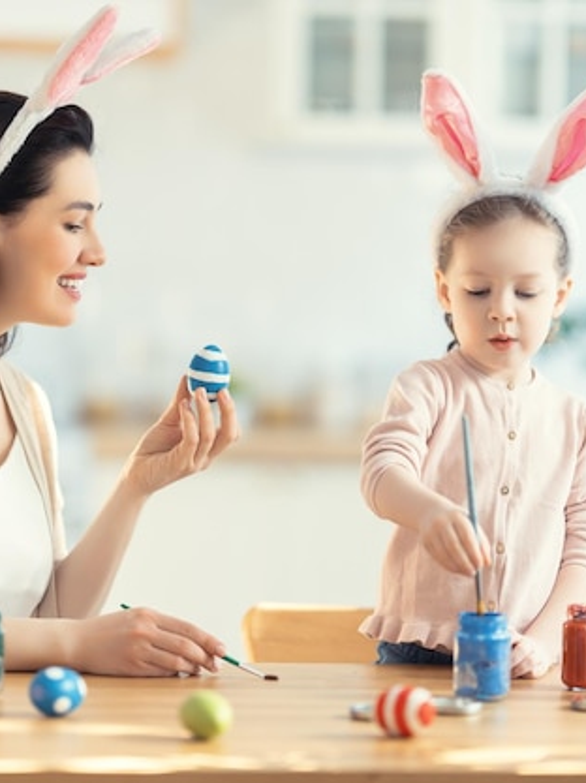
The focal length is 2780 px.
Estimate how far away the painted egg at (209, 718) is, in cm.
248.6
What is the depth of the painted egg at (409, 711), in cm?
250.8
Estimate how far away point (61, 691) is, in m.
2.560
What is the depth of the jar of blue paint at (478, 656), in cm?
269.1
